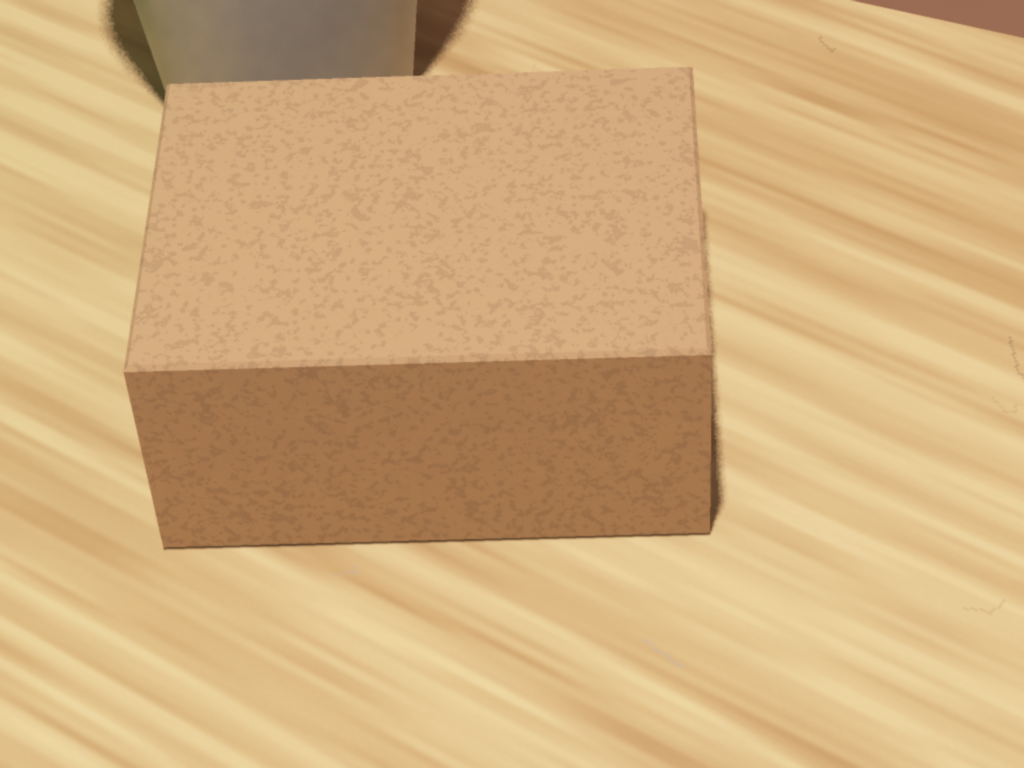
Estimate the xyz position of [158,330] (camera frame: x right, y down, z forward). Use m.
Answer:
(-0.059, -0.009, 0.431)

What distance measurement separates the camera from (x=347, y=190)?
453 mm

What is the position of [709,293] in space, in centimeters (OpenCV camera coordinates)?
(3.8, -1.7, 49.7)

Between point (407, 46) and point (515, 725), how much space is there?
0.535 ft

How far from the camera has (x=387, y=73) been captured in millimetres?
526

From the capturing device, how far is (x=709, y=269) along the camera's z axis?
502 mm

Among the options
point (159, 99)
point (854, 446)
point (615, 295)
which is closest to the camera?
point (615, 295)

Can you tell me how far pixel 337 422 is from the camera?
0.435 metres

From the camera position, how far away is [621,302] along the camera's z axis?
1.413 ft

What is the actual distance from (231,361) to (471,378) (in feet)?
0.130

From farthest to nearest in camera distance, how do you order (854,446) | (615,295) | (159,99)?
(159,99)
(854,446)
(615,295)

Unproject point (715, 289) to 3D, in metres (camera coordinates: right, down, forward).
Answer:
(0.039, -0.018, 0.498)

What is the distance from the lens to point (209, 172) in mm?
458

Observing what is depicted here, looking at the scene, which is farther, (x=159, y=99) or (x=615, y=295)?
(x=159, y=99)

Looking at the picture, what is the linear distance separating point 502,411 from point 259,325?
4.3 centimetres

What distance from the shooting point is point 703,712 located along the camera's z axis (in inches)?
16.90

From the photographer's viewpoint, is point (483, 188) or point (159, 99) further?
point (159, 99)

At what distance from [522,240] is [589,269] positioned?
0.045 feet

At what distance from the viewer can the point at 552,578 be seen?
451 mm

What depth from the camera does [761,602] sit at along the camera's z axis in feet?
1.459

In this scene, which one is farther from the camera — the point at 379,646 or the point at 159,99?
the point at 159,99

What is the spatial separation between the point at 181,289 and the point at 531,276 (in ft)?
0.195
